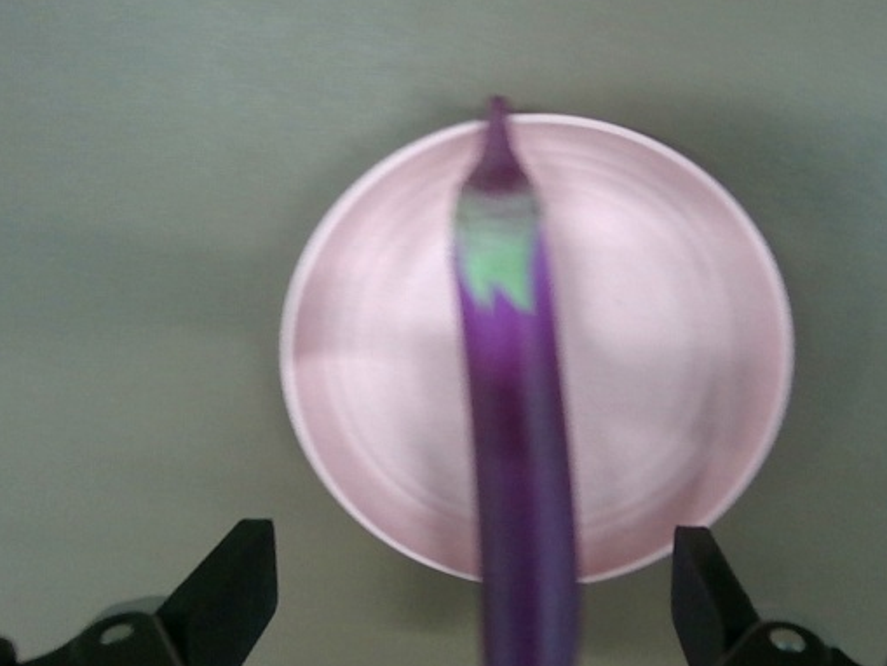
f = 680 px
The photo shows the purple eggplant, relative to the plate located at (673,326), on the left.
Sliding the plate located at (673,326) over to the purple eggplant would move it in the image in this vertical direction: down.
